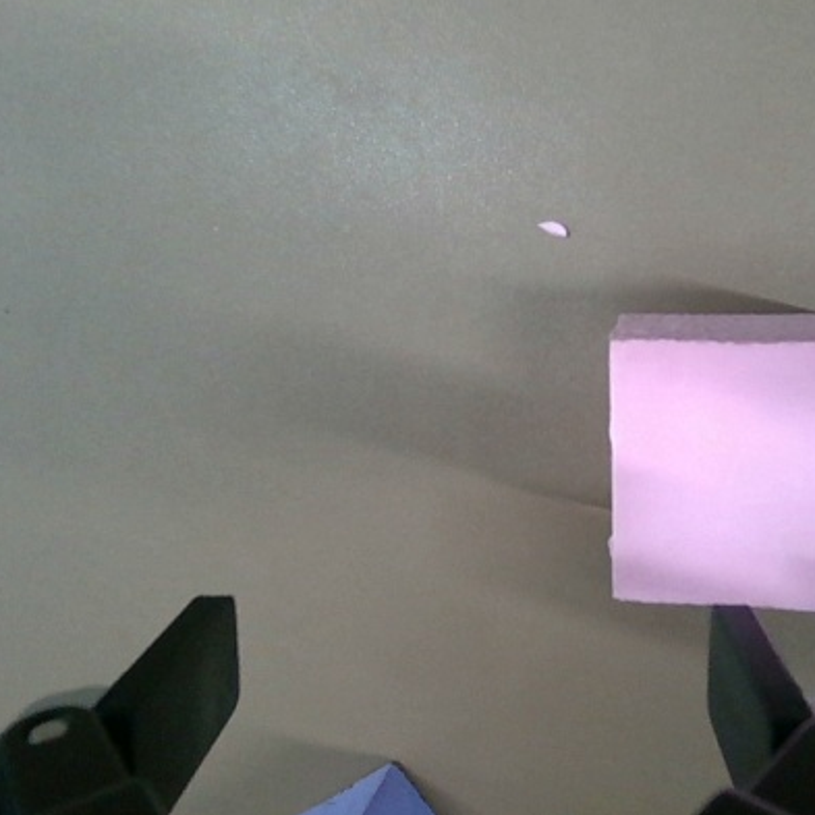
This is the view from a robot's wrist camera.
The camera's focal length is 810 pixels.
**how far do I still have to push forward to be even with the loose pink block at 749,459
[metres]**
0.017 m more.

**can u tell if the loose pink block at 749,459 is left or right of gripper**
Should be right.

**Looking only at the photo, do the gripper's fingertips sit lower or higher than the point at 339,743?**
The gripper's fingertips are higher in the photo.

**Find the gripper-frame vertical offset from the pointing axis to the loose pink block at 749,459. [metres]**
Move the gripper 0.035 m up.

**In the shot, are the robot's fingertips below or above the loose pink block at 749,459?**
In the shot, the robot's fingertips are below the loose pink block at 749,459.

